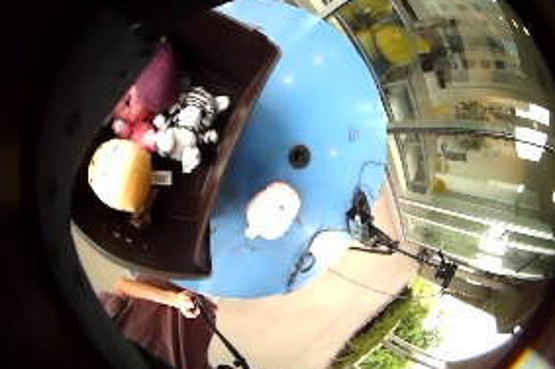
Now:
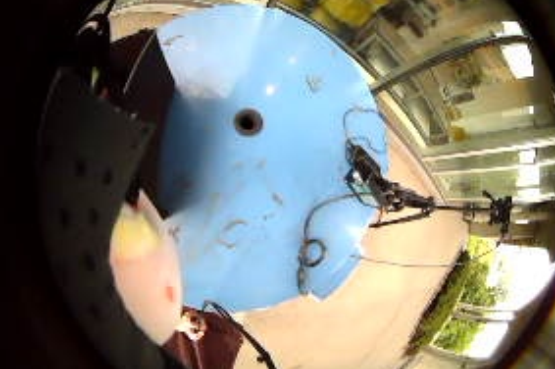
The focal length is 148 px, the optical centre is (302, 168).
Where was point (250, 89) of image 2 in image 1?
[308, 125]
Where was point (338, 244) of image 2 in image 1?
[323, 259]
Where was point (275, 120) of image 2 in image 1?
[318, 160]
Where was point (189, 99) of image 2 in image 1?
[257, 114]
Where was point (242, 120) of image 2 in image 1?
[295, 154]
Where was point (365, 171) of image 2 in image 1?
[364, 217]
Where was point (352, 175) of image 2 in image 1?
[353, 215]
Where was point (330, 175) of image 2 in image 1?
[337, 210]
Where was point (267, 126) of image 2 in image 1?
[311, 164]
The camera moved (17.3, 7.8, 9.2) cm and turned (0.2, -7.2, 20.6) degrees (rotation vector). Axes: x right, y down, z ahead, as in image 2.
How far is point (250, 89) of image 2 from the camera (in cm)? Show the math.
Same point in image 1: (308, 125)
Lens distortion: too large to triangulate
Depth by eye ≈ 36.8 cm
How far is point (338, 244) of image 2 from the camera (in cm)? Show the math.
Same point in image 1: (323, 259)
Lens distortion: too large to triangulate
Depth by eye ≈ 44.4 cm
